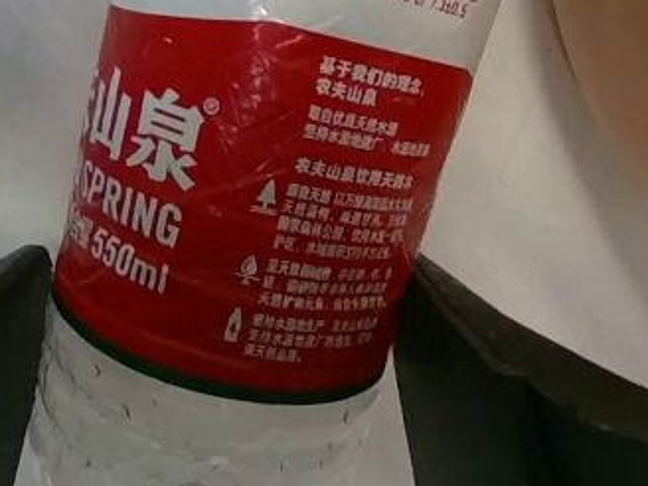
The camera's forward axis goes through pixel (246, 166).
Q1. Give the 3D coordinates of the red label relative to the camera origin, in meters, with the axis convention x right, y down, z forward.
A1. (0.002, -0.001, 0.103)

